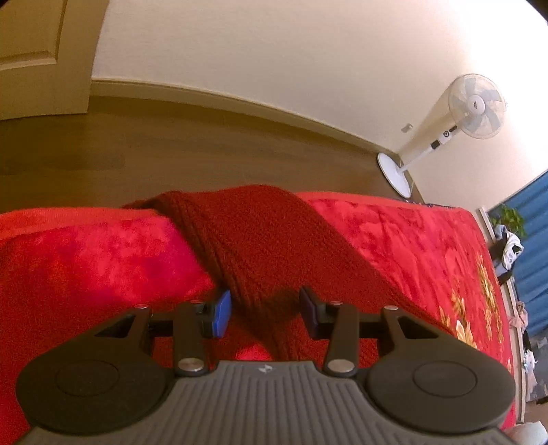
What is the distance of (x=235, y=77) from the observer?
915mm

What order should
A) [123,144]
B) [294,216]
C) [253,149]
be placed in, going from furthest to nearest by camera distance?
[253,149] → [123,144] → [294,216]

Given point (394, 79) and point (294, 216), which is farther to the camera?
point (394, 79)

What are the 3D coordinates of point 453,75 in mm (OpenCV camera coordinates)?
(1214, -1003, 1098)

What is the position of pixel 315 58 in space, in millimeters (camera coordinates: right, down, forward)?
(206, -741, 916)

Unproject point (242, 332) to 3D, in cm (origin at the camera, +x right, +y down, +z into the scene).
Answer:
(-1.6, 6.4, 15.1)

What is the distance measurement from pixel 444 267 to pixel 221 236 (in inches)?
18.04

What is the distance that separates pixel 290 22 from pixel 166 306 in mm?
1012

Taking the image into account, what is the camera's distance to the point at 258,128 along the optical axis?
1123 mm

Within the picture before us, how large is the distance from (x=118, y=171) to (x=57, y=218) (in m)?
0.631

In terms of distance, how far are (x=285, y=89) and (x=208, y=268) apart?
1.128 meters

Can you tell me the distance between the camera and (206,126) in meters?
0.942

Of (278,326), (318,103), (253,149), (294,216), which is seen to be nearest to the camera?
(278,326)

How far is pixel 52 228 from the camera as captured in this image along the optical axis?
12.2cm

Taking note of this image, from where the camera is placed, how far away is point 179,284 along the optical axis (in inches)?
5.83

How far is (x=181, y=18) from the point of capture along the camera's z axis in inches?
23.03

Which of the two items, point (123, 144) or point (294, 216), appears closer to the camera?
point (294, 216)

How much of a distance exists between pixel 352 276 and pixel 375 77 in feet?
4.288

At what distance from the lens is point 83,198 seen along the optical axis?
0.561 m

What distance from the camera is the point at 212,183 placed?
0.855 m

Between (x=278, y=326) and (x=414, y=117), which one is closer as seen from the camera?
(x=278, y=326)

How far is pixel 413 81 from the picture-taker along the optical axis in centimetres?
113.9

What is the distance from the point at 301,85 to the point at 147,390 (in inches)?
49.27
